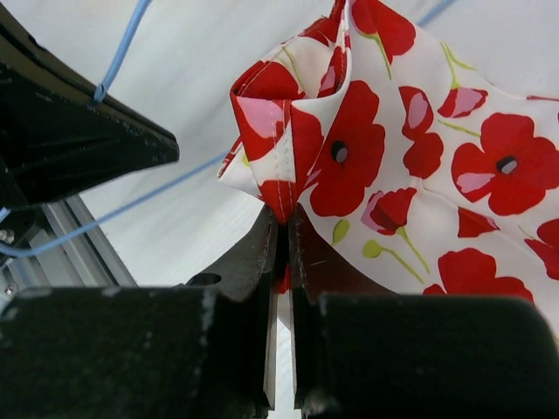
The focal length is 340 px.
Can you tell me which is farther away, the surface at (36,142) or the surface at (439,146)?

The surface at (439,146) is further.

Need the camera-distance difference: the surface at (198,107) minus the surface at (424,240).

Depth difference is 4.0 in.

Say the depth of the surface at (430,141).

Roughly 10.0 in from the viewpoint.

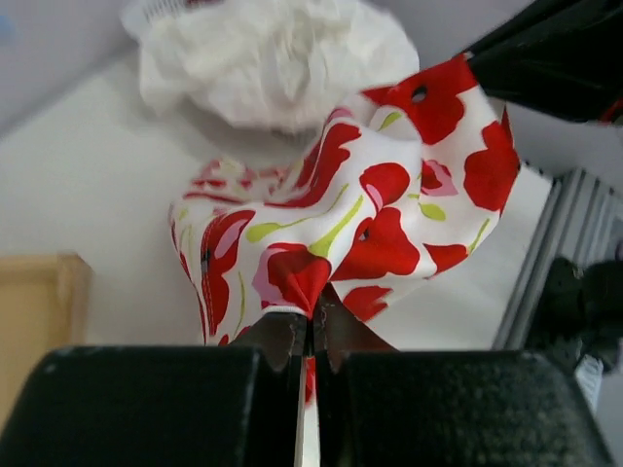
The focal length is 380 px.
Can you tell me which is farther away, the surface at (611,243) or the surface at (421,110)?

The surface at (611,243) is further.

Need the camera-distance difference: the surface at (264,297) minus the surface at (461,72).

Depth difference is -3.4 in.

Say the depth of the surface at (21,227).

Roughly 18.1 in from the viewpoint.

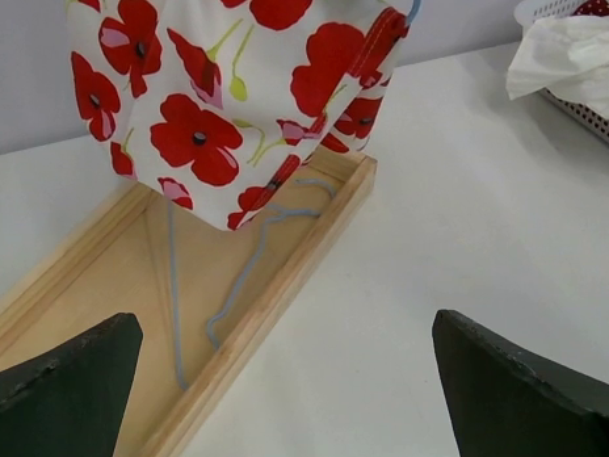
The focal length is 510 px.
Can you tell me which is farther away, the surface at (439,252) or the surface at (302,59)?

The surface at (439,252) is further.

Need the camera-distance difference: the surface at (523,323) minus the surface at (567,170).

Depth difference is -5.2 in.

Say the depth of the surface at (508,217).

Roughly 24.7 in from the viewpoint.

